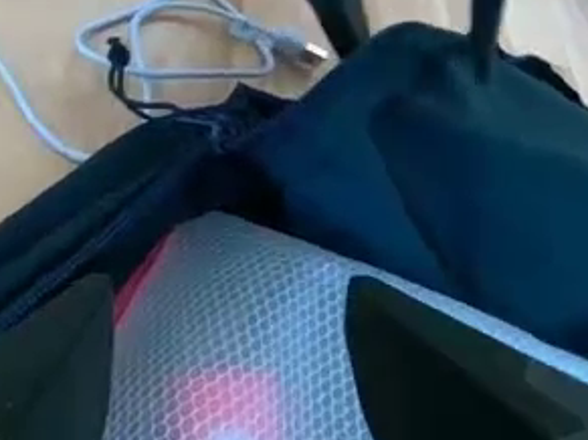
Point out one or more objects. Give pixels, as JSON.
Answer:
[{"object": "white cable", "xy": [136, 25]}, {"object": "clear mesh pouch", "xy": [247, 358]}]

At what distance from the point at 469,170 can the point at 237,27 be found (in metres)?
0.15

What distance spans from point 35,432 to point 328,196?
0.15m

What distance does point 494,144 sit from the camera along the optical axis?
0.748 ft

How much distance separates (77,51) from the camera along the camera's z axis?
274mm

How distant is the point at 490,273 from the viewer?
239mm

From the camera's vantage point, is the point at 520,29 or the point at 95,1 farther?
the point at 520,29

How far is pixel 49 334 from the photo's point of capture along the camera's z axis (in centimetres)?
7.7

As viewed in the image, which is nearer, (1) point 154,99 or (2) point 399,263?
(2) point 399,263

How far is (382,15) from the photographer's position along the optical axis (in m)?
0.38

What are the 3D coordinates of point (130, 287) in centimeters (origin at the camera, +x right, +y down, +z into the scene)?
(-4.8, 2.0, 18.8)

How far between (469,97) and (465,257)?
0.05 metres

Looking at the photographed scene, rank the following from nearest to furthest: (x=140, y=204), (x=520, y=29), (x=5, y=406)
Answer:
(x=5, y=406), (x=140, y=204), (x=520, y=29)

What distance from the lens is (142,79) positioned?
0.28 m

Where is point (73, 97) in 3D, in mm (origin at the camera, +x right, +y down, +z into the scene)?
(-91, -51, 262)

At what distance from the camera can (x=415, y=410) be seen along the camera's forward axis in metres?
0.09

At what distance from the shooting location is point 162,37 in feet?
0.99

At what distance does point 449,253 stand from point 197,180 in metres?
0.09
